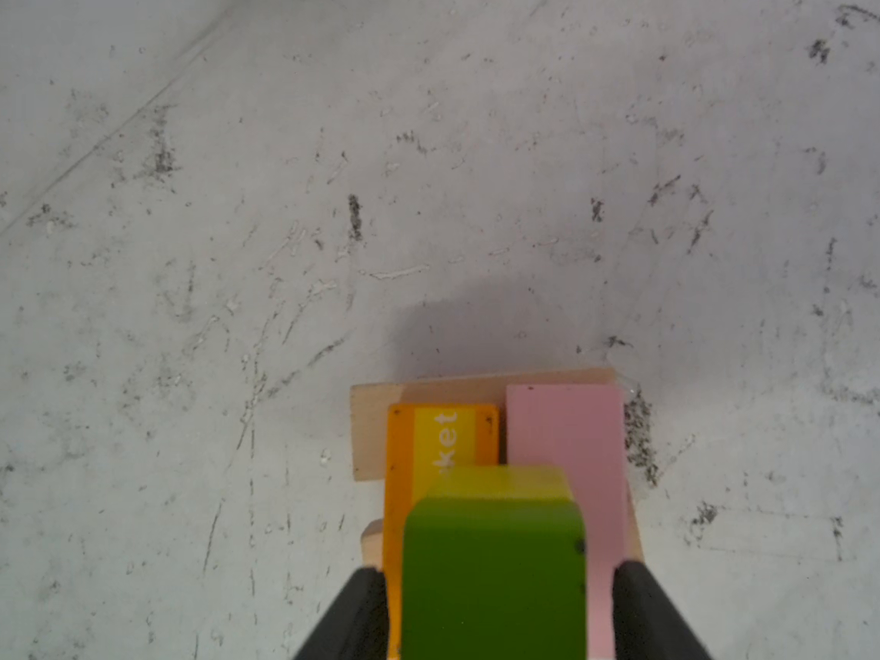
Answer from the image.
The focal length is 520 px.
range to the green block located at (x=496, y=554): 3 in
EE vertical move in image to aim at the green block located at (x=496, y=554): up
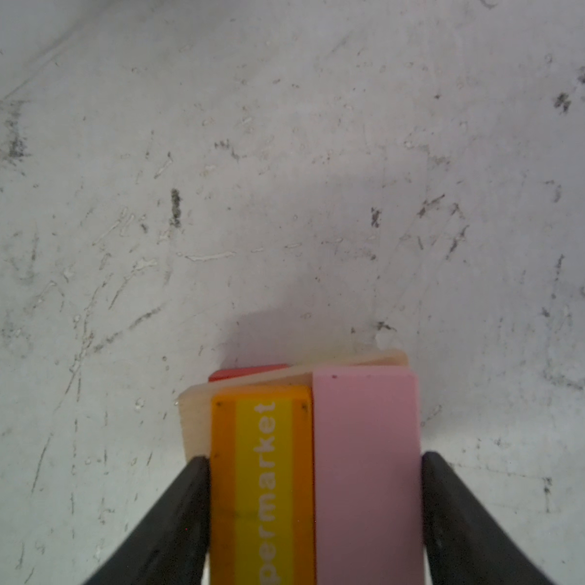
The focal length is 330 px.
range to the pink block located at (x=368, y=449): 3 in
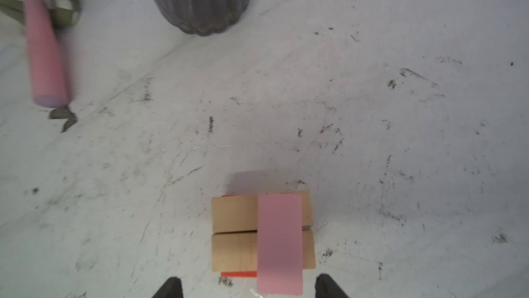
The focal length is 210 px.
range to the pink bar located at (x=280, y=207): 6 in
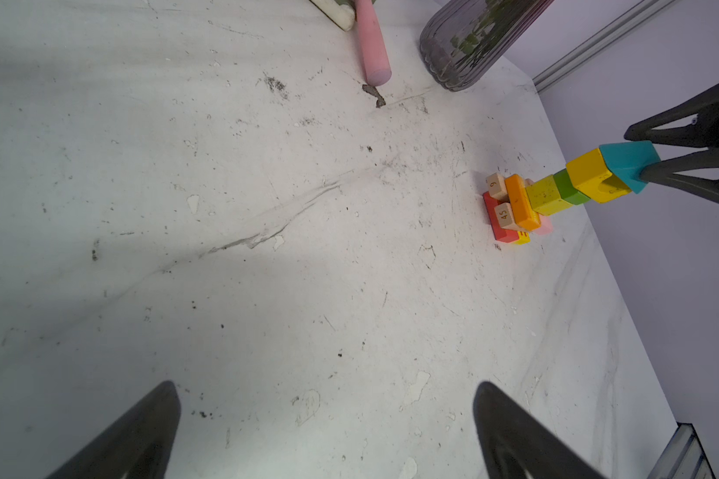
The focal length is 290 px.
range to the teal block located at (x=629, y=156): 11 in
